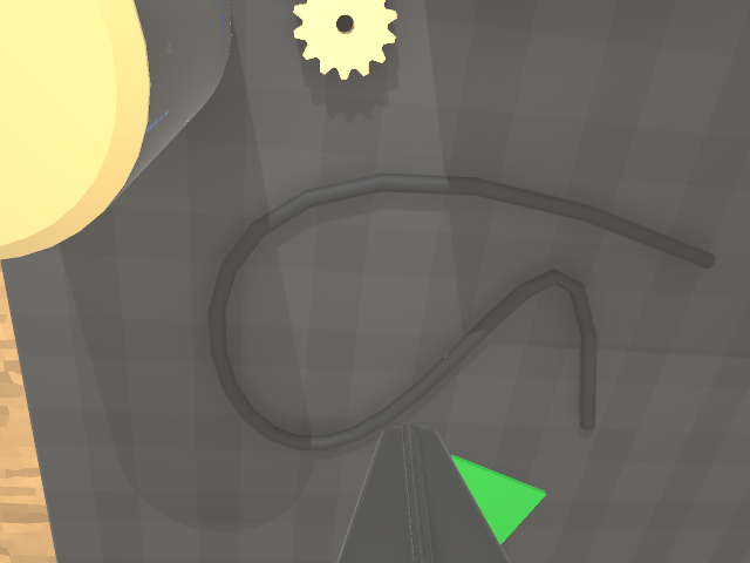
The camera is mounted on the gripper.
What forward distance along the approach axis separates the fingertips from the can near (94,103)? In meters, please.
0.016 m
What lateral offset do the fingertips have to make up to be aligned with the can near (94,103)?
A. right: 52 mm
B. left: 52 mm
B. left: 52 mm
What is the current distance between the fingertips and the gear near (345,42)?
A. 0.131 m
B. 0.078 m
A. 0.131 m
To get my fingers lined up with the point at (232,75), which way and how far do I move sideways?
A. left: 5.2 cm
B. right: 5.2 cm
A. left: 5.2 cm
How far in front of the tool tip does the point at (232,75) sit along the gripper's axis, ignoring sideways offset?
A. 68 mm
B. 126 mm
B. 126 mm
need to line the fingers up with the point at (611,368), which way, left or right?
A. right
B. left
A. right
